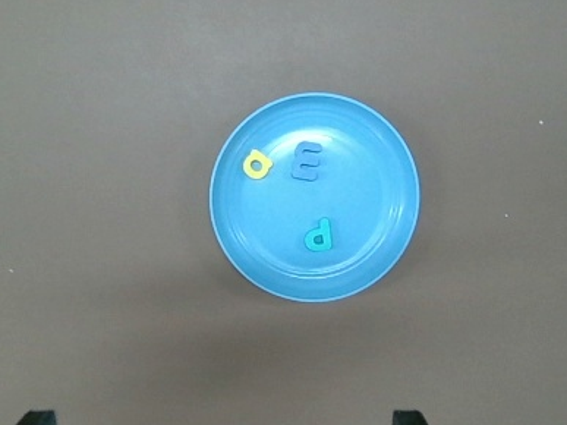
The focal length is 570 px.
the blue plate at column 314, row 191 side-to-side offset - 6.0cm right
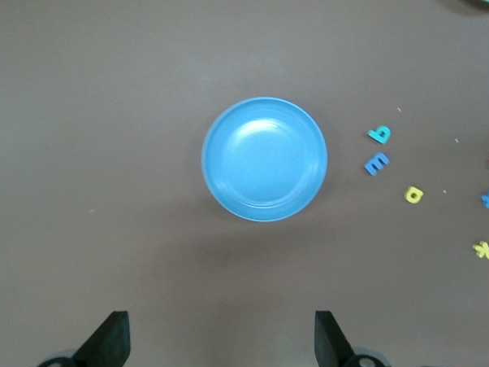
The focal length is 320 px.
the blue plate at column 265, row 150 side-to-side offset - 4.6cm right
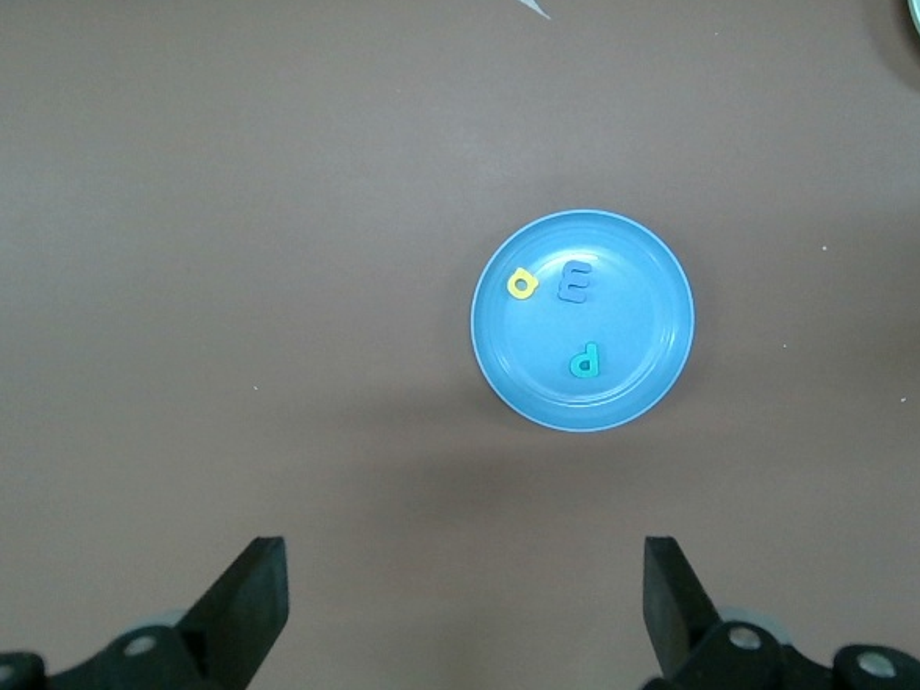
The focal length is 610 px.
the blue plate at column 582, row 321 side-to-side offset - 8.0cm right
